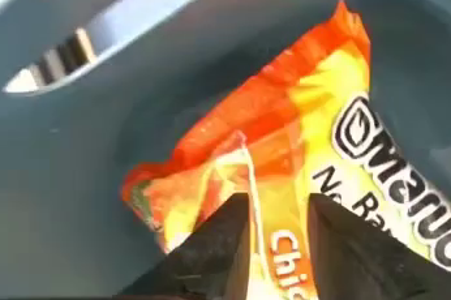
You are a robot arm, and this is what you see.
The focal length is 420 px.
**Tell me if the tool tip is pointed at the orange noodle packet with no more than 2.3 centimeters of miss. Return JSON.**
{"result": true}

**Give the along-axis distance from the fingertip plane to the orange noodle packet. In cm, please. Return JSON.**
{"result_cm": 3.0}

